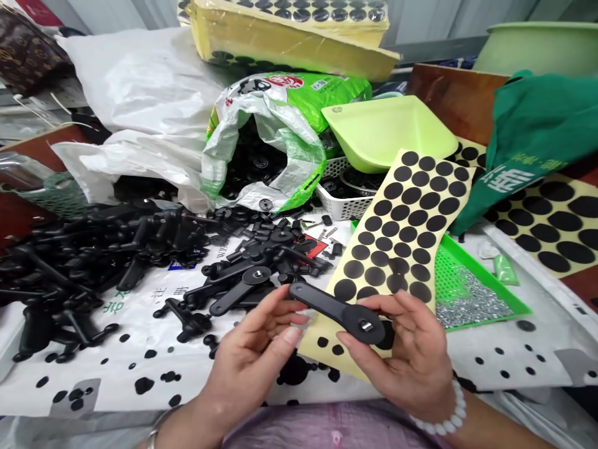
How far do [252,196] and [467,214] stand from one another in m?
0.42

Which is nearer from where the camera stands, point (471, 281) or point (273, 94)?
point (471, 281)

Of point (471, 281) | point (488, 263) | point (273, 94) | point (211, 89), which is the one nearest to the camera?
point (471, 281)

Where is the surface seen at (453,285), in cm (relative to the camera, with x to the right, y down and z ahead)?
(23.8, 12.4, 29.0)

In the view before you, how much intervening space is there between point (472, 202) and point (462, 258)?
4.76 inches

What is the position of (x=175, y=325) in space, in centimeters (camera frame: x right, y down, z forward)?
(-18.8, 20.5, 30.5)

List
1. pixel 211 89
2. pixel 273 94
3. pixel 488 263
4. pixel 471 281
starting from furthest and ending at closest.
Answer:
pixel 211 89 > pixel 273 94 > pixel 488 263 > pixel 471 281

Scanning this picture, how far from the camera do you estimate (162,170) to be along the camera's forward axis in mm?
314

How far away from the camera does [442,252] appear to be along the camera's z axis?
0.34 m

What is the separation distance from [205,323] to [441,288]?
356 mm

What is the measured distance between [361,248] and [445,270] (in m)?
0.14

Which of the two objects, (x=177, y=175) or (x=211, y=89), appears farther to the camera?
(x=211, y=89)

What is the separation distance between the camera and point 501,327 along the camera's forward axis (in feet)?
0.83

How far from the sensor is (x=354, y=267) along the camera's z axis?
0.29 metres

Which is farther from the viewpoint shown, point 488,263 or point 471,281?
point 488,263

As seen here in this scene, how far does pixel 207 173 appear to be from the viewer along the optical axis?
16.01 inches

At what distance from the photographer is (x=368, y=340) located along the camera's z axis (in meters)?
0.17

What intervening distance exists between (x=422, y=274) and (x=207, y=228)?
1.399 ft

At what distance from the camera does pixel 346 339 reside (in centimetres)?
17.2

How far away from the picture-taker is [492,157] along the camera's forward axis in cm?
28.5

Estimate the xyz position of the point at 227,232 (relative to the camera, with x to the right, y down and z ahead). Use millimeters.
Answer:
(-154, 23, 426)

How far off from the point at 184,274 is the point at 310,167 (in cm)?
35.9

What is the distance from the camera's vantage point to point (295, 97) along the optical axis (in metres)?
0.37
